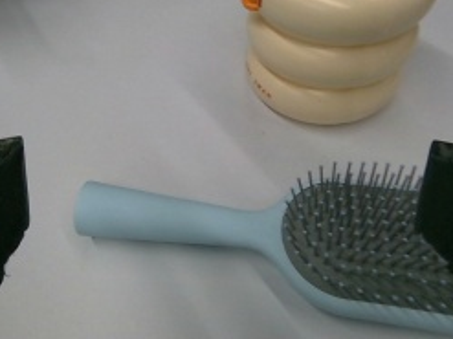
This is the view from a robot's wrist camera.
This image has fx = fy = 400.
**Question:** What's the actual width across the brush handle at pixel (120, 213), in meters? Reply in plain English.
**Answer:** The brush handle at pixel (120, 213) is roughly 0.023 m across.

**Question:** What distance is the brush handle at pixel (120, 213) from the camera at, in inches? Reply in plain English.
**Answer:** From the viewpoint of this photo, the brush handle at pixel (120, 213) is 8.6 in away.

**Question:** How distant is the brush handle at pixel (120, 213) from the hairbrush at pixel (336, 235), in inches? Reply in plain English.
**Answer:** A string stretched from the hairbrush at pixel (336, 235) to the brush handle at pixel (120, 213) would measure 4.4 in.

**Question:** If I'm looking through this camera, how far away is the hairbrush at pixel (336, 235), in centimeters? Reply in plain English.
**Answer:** From where the picture was taken, the hairbrush at pixel (336, 235) is about 18.9 cm away.

